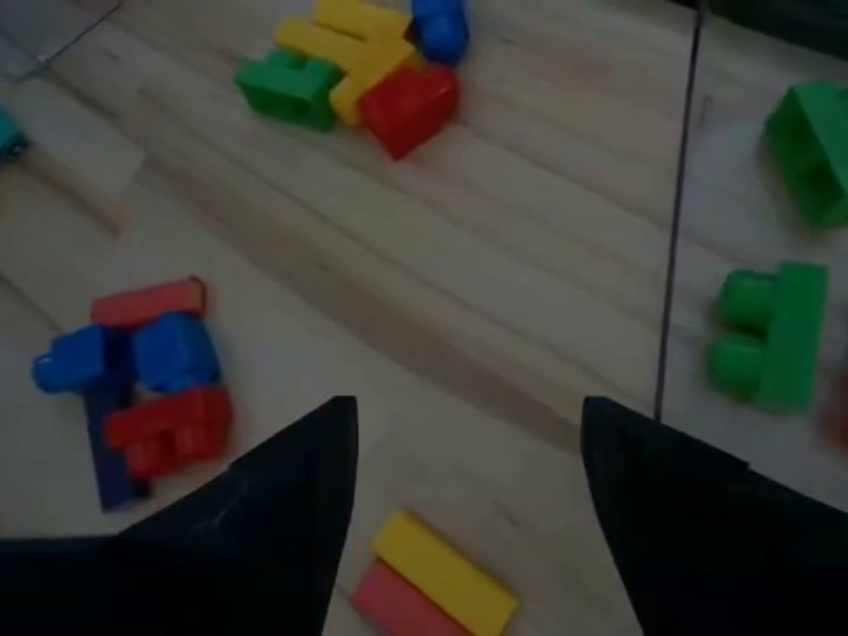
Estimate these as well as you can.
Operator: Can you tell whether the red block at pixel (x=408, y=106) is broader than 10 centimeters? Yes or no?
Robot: No
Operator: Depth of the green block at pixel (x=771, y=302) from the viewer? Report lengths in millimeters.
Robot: 260 millimeters
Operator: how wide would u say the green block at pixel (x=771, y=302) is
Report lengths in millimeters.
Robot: 43 millimeters
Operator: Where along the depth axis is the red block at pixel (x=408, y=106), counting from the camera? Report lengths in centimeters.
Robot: 33.7 centimeters
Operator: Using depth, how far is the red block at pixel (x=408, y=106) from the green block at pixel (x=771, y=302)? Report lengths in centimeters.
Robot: 21.8 centimeters
